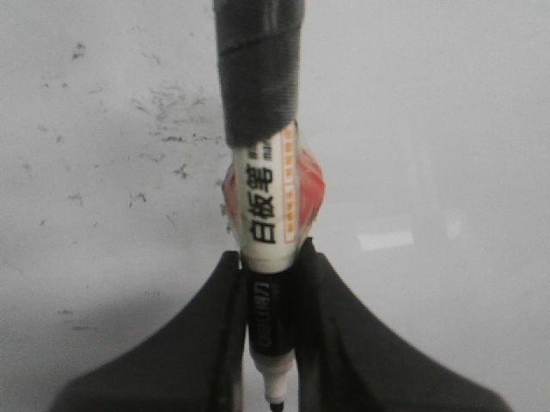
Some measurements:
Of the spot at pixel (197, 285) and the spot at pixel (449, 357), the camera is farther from the spot at pixel (449, 357).
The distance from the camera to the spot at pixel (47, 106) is 0.18 meters.
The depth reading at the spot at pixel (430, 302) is 0.25 meters.
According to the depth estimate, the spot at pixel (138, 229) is 0.21 meters from the camera.
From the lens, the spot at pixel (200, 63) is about 0.18 meters away.
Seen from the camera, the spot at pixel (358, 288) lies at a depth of 0.24 meters.
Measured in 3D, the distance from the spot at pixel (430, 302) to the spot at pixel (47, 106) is 0.23 meters.
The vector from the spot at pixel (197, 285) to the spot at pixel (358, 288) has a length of 0.09 meters.
